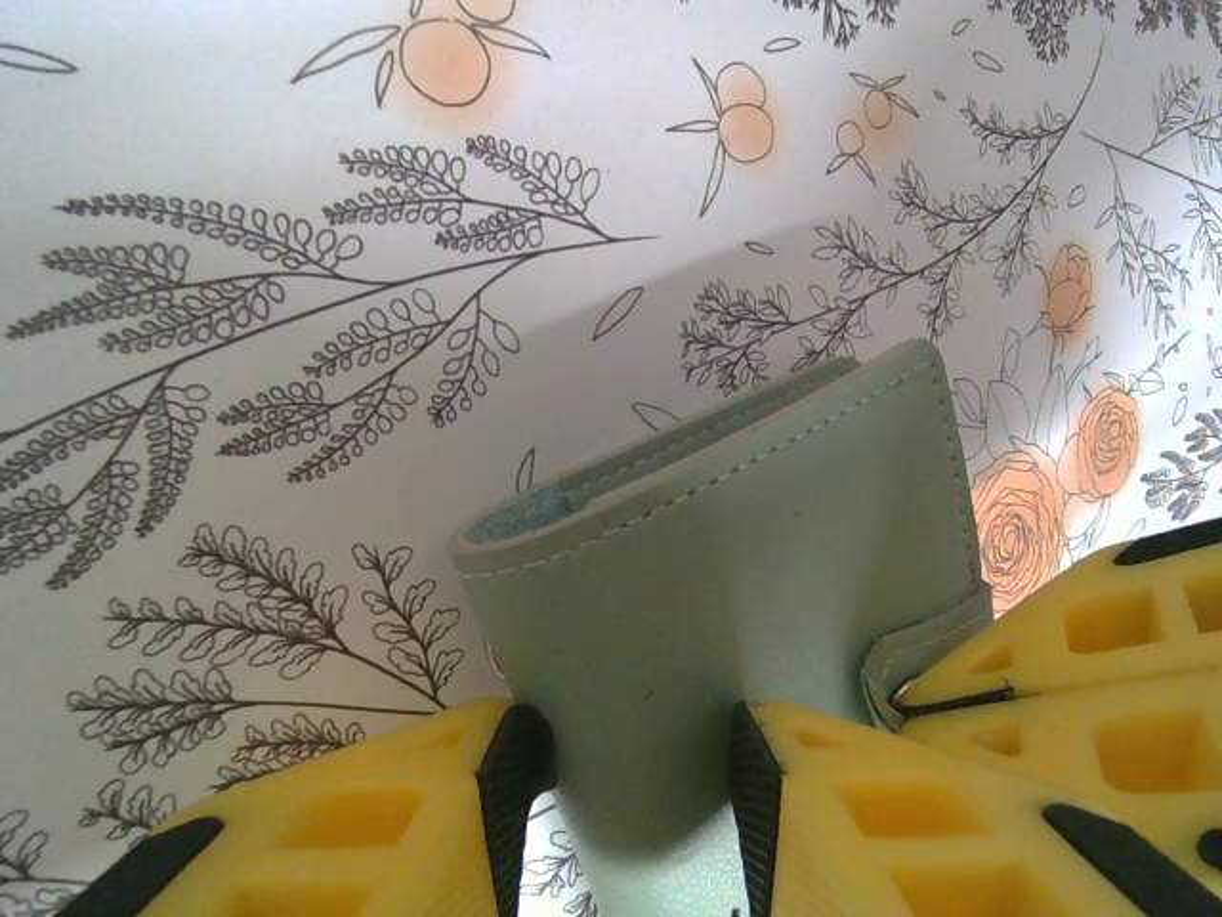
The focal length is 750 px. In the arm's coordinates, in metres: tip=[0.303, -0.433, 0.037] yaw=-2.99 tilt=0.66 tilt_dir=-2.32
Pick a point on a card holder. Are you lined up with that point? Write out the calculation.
Card holder: at (745, 554)
Spot straight below the gripper: (631, 732)
Gap right in the image ≈ 0.011 m
Gap up in the image ≈ 0.023 m
Image right, in the arm's axes = (cos(yaw), sin(yaw)) = (cos(-2.99), sin(-2.99)) = (-0.989, -0.151)
Image up, in the arm's axes = (-sin(yaw), cos(yaw)) = (0.151, -0.989)
Move = gap right × image right + gap up × image up = 0.011 × (-0.989, -0.151) + 0.023 × (0.151, -0.989) = (-0.007, -0.024) m
Goal = tip + move = (0.303, -0.433) + (-0.007, -0.024) = (0.296, -0.457) m
Length of the move = √((-0.007)² + (-0.024)²) = 0.025 m
Lined up (within 0.02 m)? 0.025 ≥ 0.02, so no
